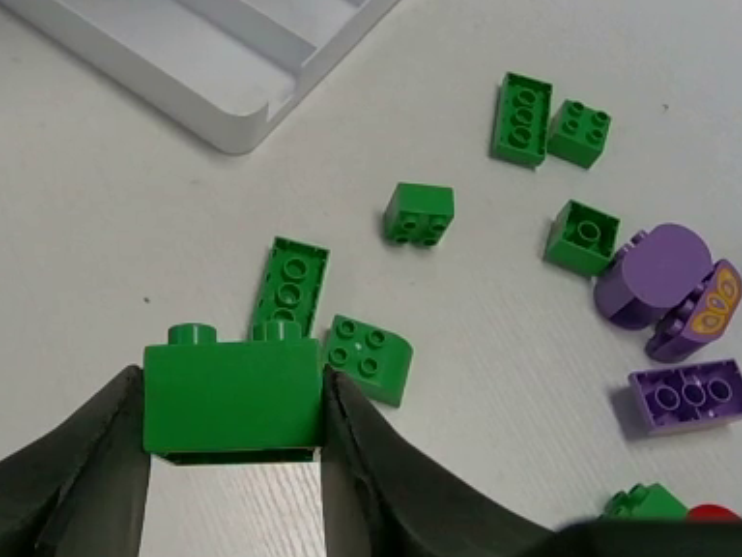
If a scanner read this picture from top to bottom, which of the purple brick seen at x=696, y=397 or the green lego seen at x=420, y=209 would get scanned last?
The purple brick
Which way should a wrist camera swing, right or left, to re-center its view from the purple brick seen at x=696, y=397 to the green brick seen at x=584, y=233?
Left
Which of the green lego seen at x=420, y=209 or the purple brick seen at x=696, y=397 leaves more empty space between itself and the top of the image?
The purple brick
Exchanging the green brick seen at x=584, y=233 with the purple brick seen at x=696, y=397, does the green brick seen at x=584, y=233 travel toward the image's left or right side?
Right
